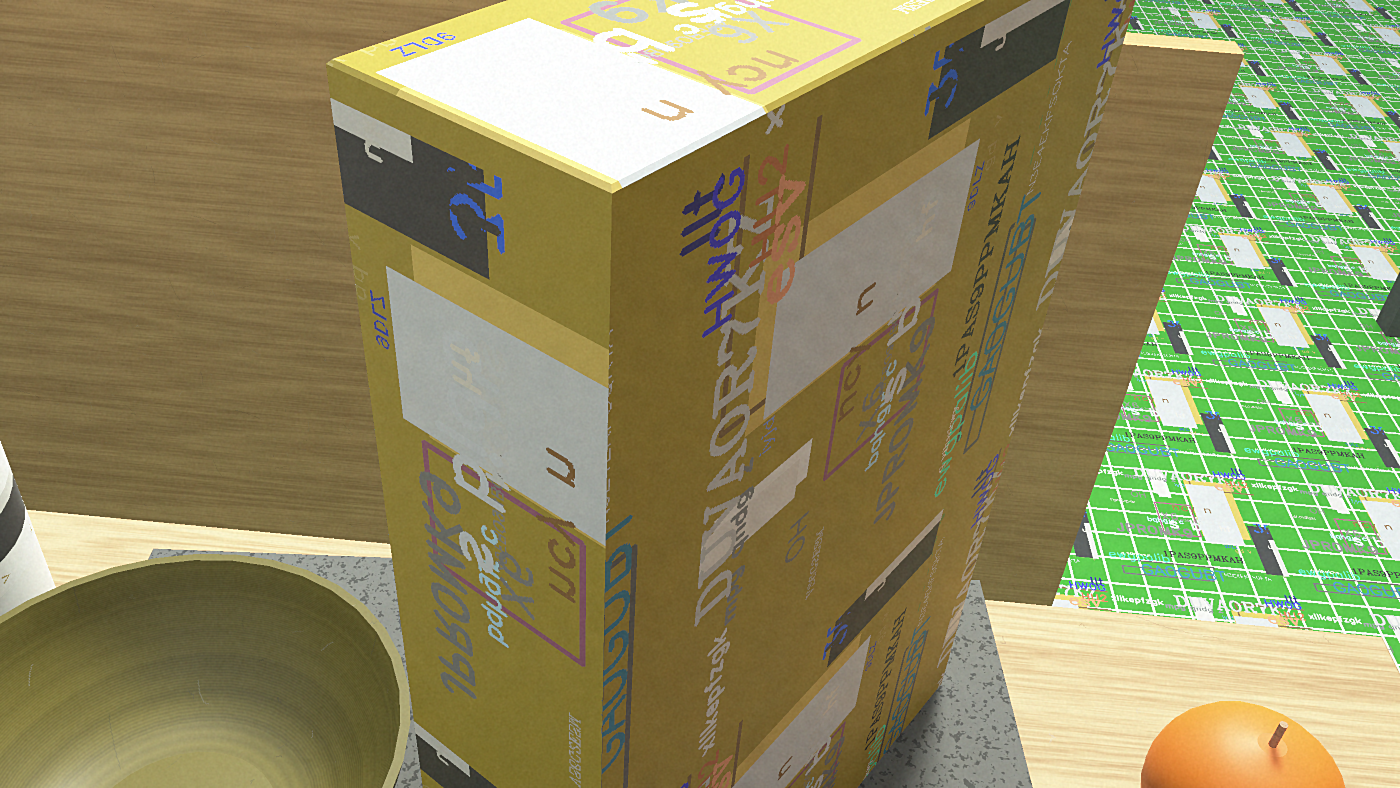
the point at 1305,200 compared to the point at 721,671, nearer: The point at 721,671.
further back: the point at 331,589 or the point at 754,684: The point at 331,589.
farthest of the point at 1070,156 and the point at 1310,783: The point at 1310,783.
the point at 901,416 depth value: 0.291 m.
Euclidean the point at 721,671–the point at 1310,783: 0.216 m.
